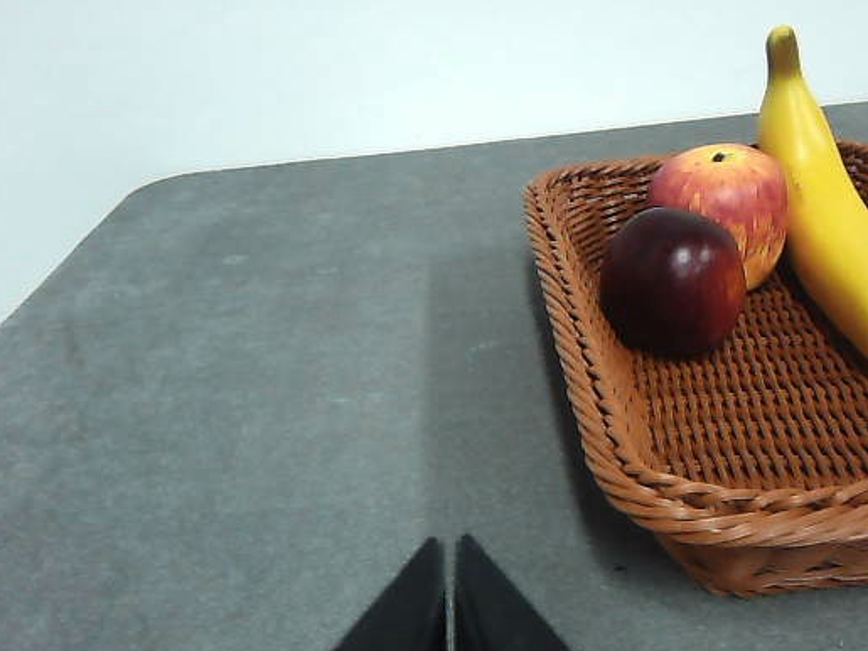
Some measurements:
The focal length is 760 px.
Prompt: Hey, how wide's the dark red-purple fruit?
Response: 6.1 centimeters.

